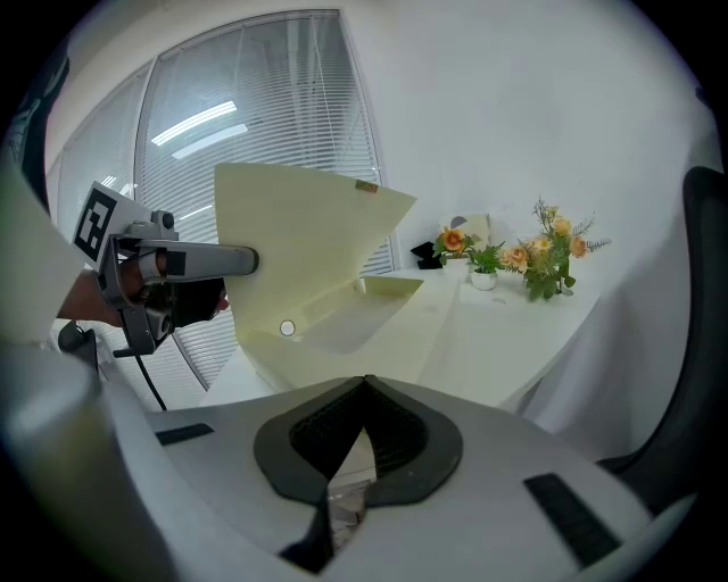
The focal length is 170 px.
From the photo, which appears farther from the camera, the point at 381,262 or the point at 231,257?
the point at 381,262

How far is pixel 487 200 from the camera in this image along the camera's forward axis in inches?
19.06

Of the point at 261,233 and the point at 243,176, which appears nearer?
the point at 243,176

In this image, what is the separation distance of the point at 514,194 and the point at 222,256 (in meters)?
0.69

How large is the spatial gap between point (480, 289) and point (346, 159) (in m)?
0.67

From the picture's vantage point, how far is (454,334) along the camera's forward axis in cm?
24.3

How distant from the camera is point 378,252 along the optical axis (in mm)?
702

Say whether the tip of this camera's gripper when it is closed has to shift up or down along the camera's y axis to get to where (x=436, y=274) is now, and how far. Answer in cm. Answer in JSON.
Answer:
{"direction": "up", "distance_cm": 10.7}

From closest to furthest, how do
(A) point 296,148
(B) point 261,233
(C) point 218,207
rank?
(C) point 218,207
(B) point 261,233
(A) point 296,148

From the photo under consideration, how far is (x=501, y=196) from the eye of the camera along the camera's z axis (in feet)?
1.42

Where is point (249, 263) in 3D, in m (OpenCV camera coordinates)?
(-0.097, -0.022, 0.127)

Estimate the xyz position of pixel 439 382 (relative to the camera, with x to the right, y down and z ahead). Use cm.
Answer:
(8.2, 10.3, 16.8)

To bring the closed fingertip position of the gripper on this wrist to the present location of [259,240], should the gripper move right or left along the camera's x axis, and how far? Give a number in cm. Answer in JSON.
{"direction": "left", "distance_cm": 9.2}

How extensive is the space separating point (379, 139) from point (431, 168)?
0.25 m

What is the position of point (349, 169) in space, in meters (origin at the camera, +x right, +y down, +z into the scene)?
(-0.063, -0.480, 0.604)

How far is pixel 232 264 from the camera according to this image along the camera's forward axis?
11.5cm

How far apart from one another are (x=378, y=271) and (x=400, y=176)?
398mm

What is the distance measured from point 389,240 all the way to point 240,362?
63.8 centimetres

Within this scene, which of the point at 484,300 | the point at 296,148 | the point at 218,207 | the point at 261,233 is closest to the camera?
the point at 218,207

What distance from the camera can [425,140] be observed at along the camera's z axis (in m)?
0.56

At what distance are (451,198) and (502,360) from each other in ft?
2.23

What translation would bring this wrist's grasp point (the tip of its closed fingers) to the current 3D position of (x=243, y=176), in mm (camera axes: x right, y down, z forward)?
(-91, -145, 0)

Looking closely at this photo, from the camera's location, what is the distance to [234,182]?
0.344 feet

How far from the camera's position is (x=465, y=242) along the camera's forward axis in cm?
39.3

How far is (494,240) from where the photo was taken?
50.5 centimetres

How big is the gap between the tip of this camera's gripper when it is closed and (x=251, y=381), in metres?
0.20

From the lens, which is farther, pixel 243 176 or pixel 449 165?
pixel 449 165
